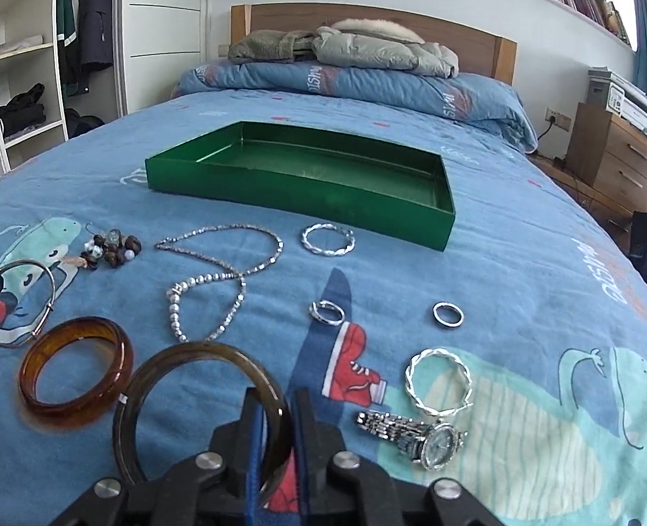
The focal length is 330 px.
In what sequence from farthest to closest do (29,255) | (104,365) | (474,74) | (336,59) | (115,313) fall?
1. (474,74)
2. (336,59)
3. (29,255)
4. (115,313)
5. (104,365)

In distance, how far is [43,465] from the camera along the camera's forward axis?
0.09m

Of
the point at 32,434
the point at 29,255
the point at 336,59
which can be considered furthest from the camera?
the point at 336,59

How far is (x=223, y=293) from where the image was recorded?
19.4 cm

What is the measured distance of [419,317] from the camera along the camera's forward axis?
0.646ft

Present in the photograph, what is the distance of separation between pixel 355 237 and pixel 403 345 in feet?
0.36

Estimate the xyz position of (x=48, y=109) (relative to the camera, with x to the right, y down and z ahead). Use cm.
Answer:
(-112.7, -73.1, 94.3)

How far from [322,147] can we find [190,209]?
245 millimetres

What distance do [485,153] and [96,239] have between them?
834mm

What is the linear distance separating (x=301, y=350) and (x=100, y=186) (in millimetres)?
334

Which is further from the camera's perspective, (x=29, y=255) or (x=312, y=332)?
(x=29, y=255)

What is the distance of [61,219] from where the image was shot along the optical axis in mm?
265

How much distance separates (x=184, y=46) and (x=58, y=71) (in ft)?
2.73

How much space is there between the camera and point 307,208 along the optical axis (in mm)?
280

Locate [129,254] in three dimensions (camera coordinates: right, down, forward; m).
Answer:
(-0.144, -0.010, 0.218)

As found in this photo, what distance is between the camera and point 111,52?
107.5 cm

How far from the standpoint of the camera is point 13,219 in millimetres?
273

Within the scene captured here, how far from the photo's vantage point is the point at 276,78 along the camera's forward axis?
123.3cm

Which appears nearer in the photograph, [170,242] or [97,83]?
[170,242]

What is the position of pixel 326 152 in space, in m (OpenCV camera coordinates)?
(0.007, -0.159, 0.457)

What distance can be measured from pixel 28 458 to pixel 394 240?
287mm

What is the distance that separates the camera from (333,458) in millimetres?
70

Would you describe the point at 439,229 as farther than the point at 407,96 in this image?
No
